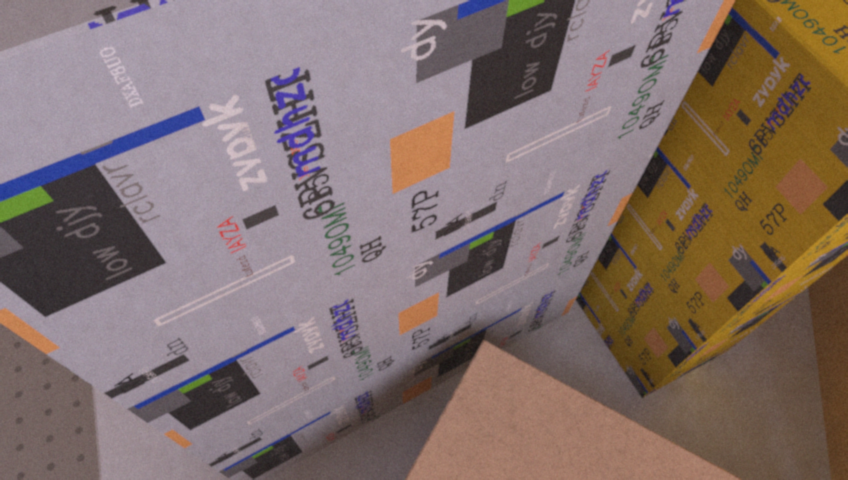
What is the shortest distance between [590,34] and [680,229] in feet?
0.439

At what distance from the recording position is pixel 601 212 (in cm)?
27.9

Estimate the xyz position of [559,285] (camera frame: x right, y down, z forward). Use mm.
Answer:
(69, 23, 336)

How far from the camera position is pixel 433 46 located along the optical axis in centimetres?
13.8

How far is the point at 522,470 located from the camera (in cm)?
26.5

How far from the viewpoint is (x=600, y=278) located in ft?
1.169

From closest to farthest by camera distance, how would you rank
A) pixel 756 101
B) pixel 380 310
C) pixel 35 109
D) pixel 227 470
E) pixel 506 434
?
pixel 35 109 → pixel 756 101 → pixel 380 310 → pixel 506 434 → pixel 227 470

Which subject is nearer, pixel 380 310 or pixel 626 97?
pixel 626 97

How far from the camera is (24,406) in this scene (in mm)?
1042

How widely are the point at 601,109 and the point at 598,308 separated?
19.4 cm

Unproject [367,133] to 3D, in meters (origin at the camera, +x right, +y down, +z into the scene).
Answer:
(-0.013, -0.024, 0.151)

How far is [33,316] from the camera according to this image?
142 mm

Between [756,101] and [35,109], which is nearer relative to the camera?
[35,109]

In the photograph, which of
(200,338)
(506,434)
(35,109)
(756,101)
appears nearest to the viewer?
(35,109)

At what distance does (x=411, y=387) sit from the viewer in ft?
1.137

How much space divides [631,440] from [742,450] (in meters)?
0.126

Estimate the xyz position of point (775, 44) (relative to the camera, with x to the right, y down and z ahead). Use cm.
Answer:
(10.4, -5.8, 19.4)

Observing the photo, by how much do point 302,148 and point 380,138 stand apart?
20mm

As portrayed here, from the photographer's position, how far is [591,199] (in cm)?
26.0

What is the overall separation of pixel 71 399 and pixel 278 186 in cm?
107.6

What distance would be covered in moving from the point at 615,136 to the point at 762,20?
5.4cm

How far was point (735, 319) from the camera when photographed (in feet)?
0.904

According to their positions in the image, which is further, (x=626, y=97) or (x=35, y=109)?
(x=626, y=97)
